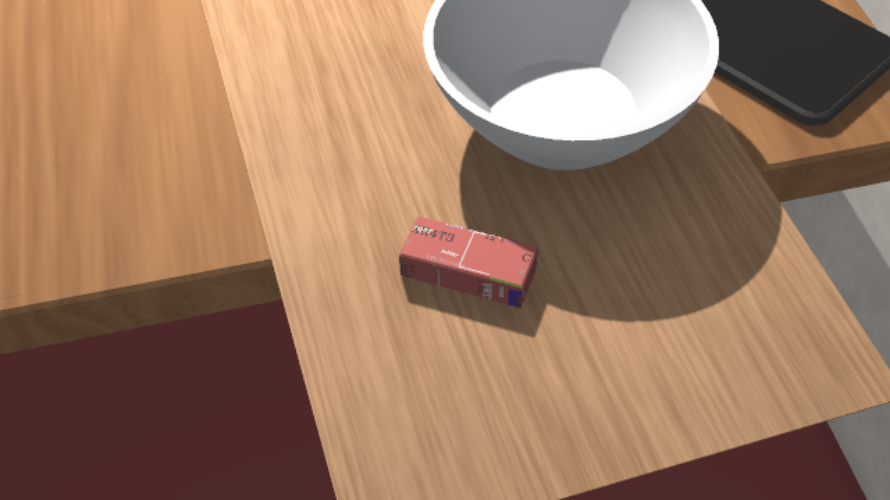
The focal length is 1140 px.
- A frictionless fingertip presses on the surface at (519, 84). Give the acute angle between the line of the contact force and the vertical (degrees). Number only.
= 0
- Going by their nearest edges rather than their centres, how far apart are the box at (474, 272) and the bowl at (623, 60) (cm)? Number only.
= 4
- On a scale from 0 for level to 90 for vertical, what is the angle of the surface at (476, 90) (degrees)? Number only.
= 53
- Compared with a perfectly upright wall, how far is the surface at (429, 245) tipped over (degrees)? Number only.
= 90
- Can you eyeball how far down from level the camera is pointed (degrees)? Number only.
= 51
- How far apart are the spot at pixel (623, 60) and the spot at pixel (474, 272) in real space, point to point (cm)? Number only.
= 15
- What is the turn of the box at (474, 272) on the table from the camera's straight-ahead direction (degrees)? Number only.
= 69
